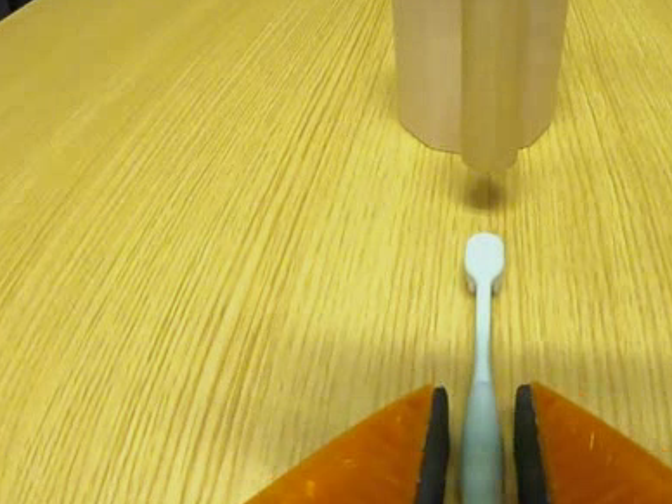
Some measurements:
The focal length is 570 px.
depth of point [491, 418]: From the viewpoint of this photo, point [491, 418] is 14.6 centimetres away.
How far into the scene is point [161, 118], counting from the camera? Looking through the camera, point [161, 118] is about 29.5 centimetres away.
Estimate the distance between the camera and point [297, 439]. The camera depth at point [297, 439] is 16.2 centimetres.
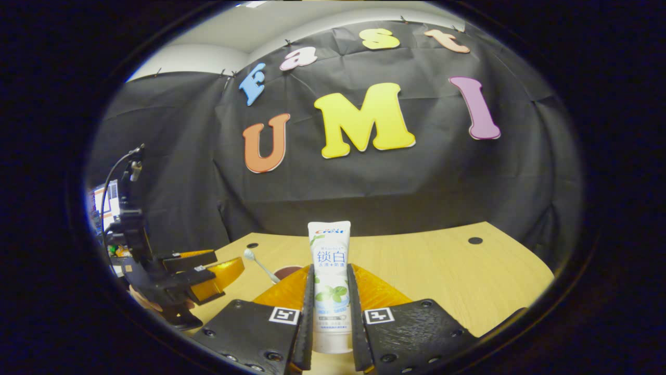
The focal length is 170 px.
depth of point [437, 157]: From the viewpoint of this photo, point [437, 157] is 45.7 centimetres away.
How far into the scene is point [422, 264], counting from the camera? Looking through the camera, point [422, 264] is about 34.2 centimetres away.
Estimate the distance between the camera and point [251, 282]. The camera depth at point [251, 282] is 32.9 centimetres.
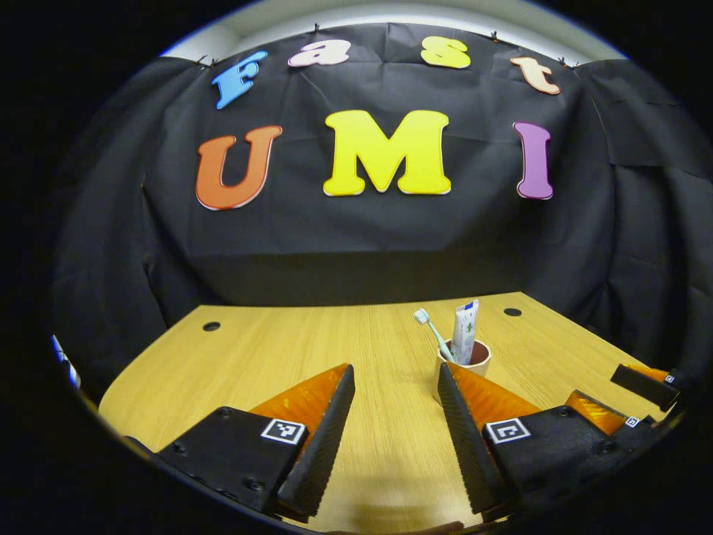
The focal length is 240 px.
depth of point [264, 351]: From the viewpoint of this photo, point [264, 351] is 47.0 centimetres away.
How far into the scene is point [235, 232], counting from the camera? Looking through the camera, point [235, 232] is about 63.2 centimetres away.
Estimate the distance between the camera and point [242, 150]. The camera depth at point [242, 150] is 59.4 centimetres.
